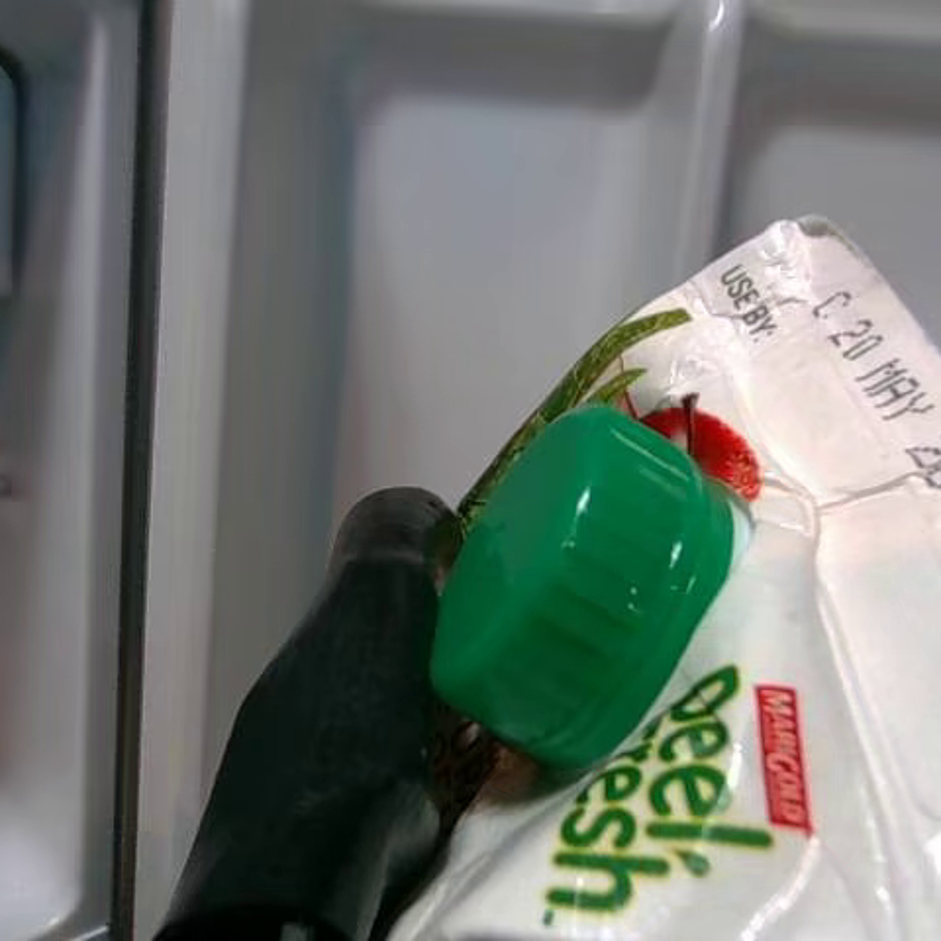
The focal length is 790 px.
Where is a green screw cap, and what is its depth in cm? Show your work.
Position in the image: (593, 563)
Endpoints: (496, 733), (663, 438)
Size in the image = √((663 - 496)² + (733 - 438)²) = 339 px
Actual size ≈ 2.7 cm
Depth = focal length · actual size / size in the image = 790 · 2.7 / 339 = 6.3 cm
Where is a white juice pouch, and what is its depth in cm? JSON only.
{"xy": [849, 765], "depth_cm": 5.8}
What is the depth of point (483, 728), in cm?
6.4
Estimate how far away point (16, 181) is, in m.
0.38
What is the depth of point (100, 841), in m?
0.37
